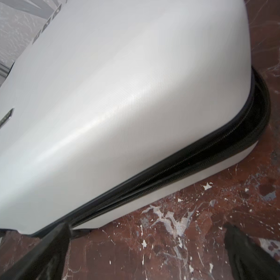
What distance separates the point at (82, 144) from the camera? Tell me briefly.
It's about 11.8cm away.
What distance separates the point at (123, 237) from the camera? Tell me briefly.
It's about 30.0cm away.
What distance separates the point at (146, 113) from the camera? Tell me briefly.
It's about 10.5cm away.
What distance separates the point at (62, 100) from the camera? Tell me briefly.
It's about 13.6cm away.
